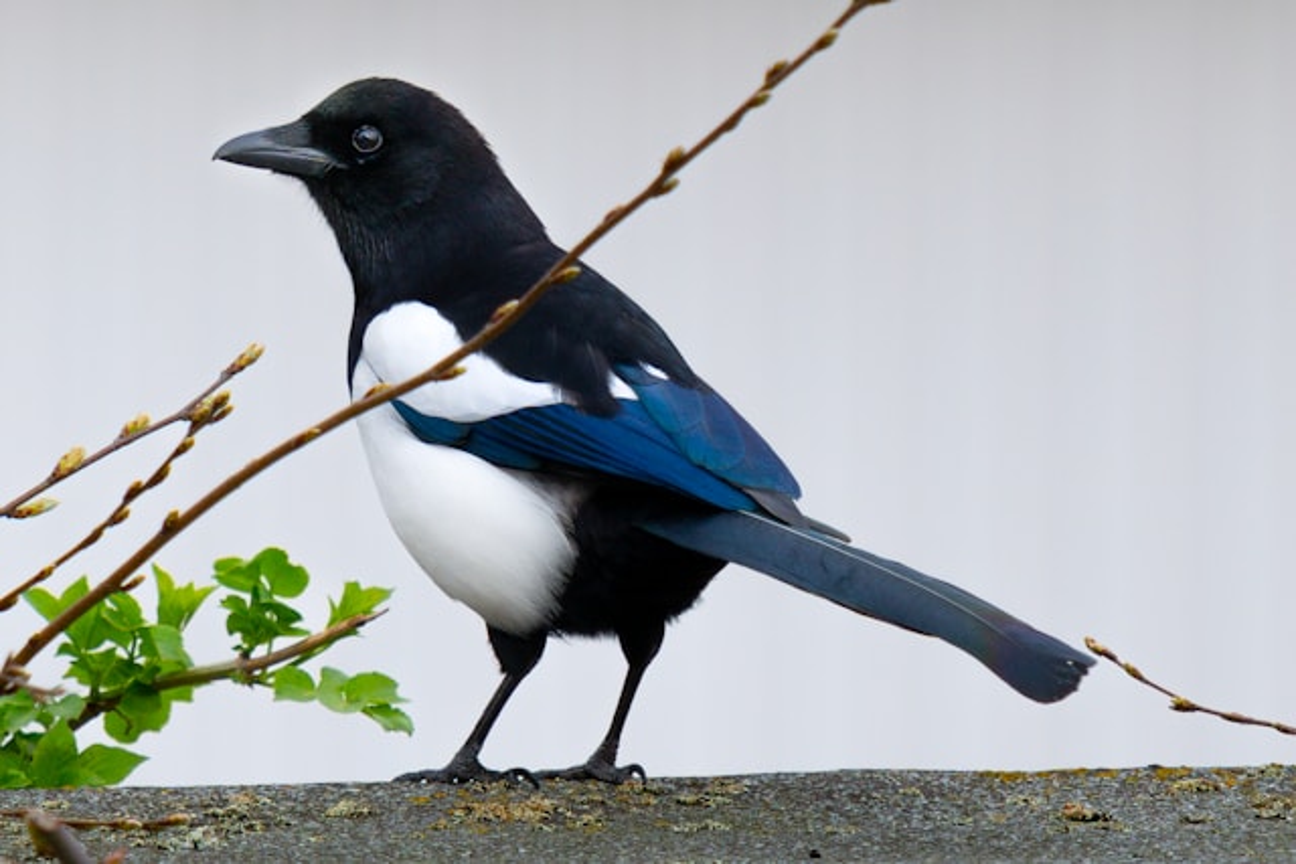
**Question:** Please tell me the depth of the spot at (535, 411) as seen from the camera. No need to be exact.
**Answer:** The spot at (535, 411) is at a depth of 1.2 m.

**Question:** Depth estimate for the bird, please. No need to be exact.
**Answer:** The bird is at a depth of 1.2 m.

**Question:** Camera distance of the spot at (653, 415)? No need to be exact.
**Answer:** The distance between the camera and the spot at (653, 415) comes out to 1.2 m.

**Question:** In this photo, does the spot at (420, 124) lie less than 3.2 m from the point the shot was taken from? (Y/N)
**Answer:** Y

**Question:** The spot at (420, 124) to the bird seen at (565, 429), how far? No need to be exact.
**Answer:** From the spot at (420, 124) to the bird seen at (565, 429) it is 0.2 m.

